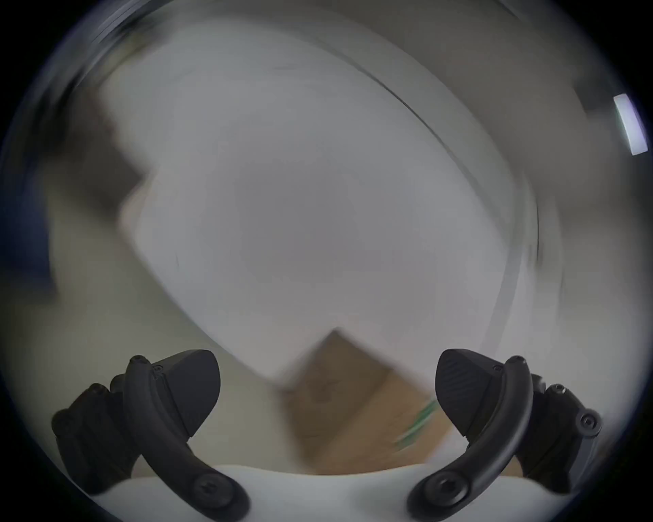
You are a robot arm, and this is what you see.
The picture puts the spot at (300, 107) at a depth of 46.3 inches.
The distance of the spot at (308, 242) from the spot at (295, 330) is about 19.9 inches.
From the camera's viewpoint, the farther of the spot at (256, 359) and the spot at (423, 134) is the spot at (423, 134).
The camera is separated from the spot at (252, 109) by 42.9 inches.
From the lens, the spot at (308, 242) is about 43.2 inches away.
